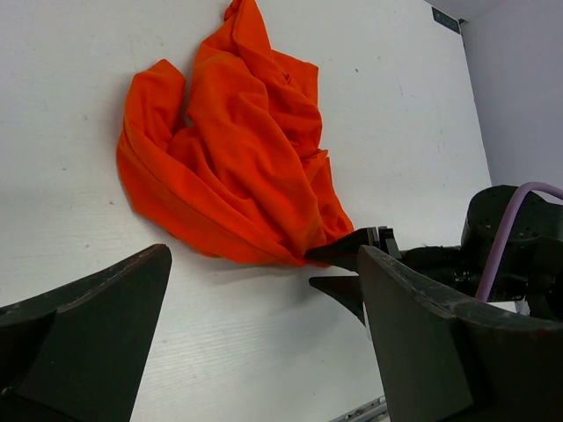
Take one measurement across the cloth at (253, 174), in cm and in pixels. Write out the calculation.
Physical size: about 24.5 cm
Edges: (167, 61), (309, 248)
Size in the image = sqrt((309 - 167)^2 + (248 - 61)^2) = 235 px
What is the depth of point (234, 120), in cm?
32.6
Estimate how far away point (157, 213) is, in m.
0.32
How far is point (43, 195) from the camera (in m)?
0.28
